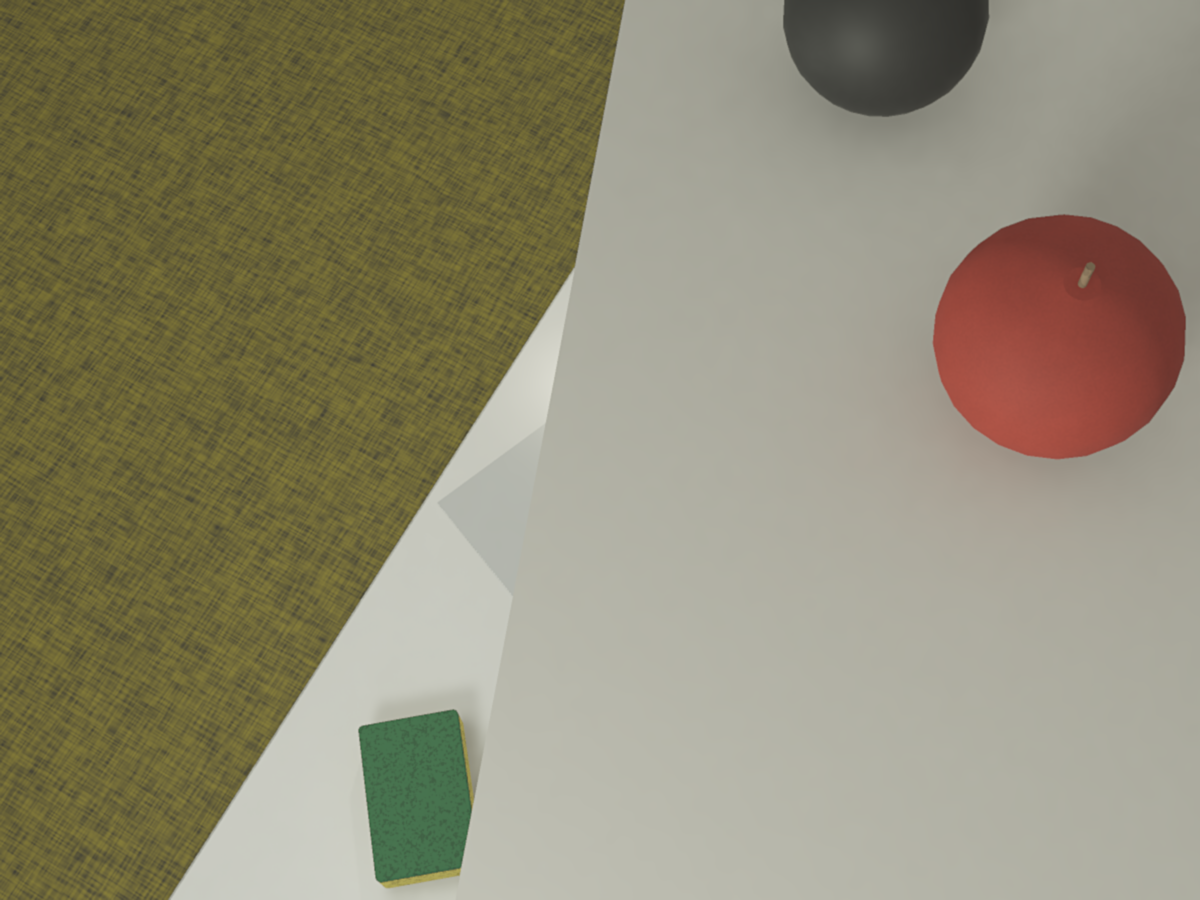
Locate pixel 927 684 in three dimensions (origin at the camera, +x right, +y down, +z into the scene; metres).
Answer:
(0.097, 0.070, 0.498)

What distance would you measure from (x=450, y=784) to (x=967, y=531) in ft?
2.318

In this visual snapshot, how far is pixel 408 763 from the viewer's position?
3.815 ft

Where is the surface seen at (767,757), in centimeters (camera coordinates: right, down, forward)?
(4.9, 9.0, 49.2)

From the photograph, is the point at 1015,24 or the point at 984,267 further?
the point at 1015,24

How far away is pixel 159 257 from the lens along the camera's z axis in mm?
2082

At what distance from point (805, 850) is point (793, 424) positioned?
13.3 cm

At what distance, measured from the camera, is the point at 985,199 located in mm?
560

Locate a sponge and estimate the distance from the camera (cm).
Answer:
(417, 796), 115.4 cm

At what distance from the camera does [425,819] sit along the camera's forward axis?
45.18 inches

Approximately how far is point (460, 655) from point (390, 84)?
1.137m

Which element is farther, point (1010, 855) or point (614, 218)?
point (614, 218)

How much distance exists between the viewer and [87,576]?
6.317 ft

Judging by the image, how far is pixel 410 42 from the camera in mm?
2188

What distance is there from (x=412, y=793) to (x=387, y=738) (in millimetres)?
43

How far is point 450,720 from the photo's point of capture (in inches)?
46.19

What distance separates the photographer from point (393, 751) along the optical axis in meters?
1.167

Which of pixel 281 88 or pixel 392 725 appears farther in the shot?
pixel 281 88
